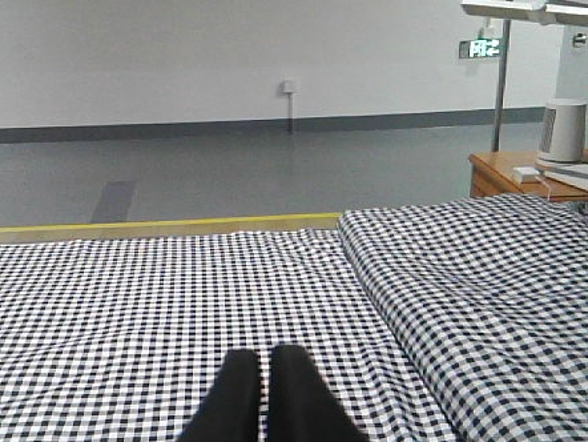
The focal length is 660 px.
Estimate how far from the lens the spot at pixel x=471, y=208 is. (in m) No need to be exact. 1.41 metres
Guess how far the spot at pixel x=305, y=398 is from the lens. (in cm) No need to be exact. 10 centimetres
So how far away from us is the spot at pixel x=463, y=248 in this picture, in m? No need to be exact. 1.24 metres
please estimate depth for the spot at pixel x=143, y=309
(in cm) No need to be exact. 116 centimetres
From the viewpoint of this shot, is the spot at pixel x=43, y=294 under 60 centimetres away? no
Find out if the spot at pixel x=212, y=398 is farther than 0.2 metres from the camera no
